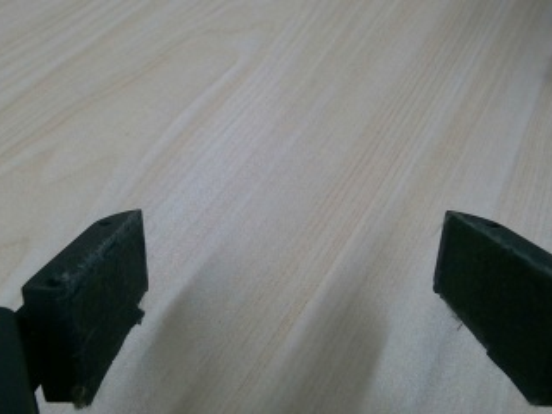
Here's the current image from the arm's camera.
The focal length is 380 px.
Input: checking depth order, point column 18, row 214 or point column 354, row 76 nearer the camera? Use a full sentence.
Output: Between point column 18, row 214 and point column 354, row 76, the lens is nearest to point column 18, row 214.
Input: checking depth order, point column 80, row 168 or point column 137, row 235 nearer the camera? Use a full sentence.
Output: Between point column 80, row 168 and point column 137, row 235, the lens is nearest to point column 137, row 235.
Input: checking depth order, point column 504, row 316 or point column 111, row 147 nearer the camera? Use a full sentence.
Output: Between point column 504, row 316 and point column 111, row 147, the lens is nearest to point column 504, row 316.
